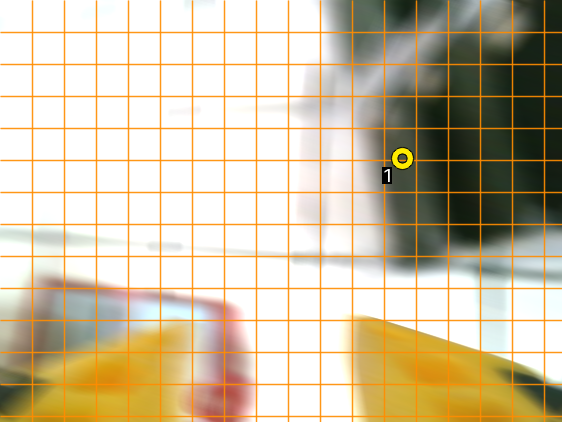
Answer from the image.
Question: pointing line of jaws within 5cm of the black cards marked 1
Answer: No.

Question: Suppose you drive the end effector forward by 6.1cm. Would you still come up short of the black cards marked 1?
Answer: Yes.

